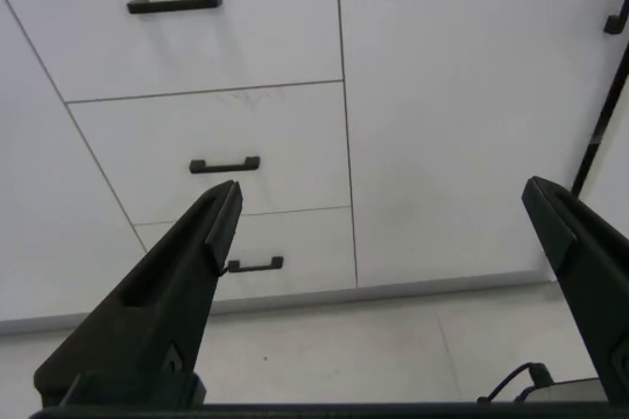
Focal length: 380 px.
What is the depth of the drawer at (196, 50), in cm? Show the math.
True span: about 36.4 cm
Endpoints: (37, 50), (339, 50)
Span in the image = 339 - 37 = 302 px
Distance from the camera = focal length * true span / span in the image = 380 * 36.4 / 302 = 45.8 cm
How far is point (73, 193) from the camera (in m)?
0.583
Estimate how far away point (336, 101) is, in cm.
52.3
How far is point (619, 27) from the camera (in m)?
0.482
